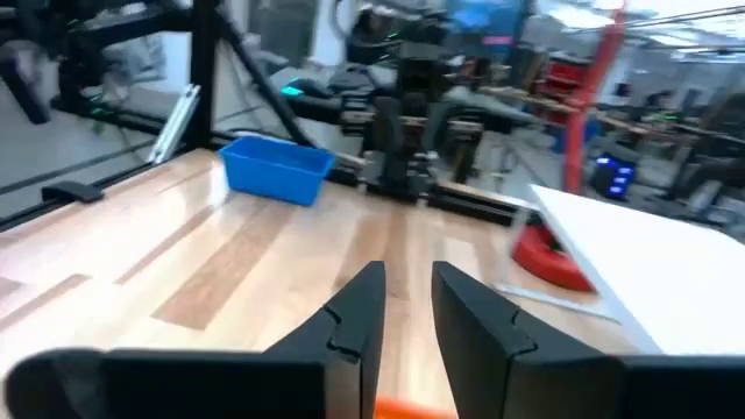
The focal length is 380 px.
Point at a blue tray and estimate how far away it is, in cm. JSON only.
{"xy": [275, 169], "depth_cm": 52.5}
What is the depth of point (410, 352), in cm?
34.5
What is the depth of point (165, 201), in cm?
49.5
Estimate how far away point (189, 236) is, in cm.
43.5
